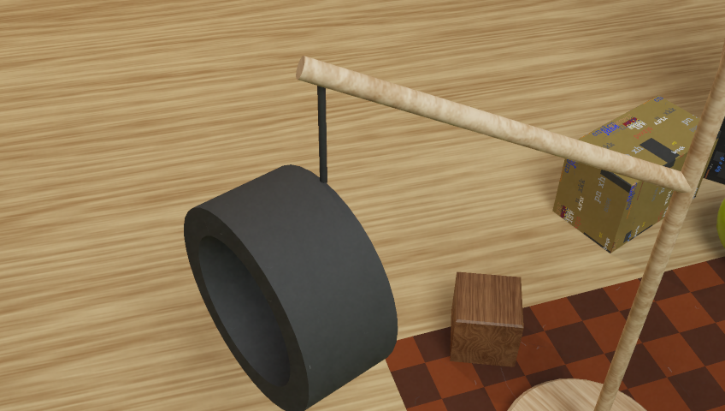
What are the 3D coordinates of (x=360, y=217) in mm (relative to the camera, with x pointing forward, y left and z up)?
(730, 2, -11)

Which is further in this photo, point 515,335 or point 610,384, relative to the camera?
point 515,335

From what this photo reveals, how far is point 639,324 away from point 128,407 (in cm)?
35.5

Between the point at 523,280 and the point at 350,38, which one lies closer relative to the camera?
the point at 523,280

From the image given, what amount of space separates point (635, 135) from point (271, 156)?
33.5 cm

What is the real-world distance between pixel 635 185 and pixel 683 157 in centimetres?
6.3

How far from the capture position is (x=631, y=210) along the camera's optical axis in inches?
26.63

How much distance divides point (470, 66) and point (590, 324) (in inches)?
14.61

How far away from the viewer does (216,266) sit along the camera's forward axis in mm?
398

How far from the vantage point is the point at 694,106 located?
0.863 meters

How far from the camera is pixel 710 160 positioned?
2.495 ft

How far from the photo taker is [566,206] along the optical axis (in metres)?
0.722

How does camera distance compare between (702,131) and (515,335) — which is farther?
(515,335)

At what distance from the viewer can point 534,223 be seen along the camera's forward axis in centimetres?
72.9

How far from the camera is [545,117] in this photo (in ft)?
2.771

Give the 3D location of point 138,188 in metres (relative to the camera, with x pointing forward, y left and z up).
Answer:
(0.755, 0.207, 0.015)

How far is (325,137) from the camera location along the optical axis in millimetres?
339
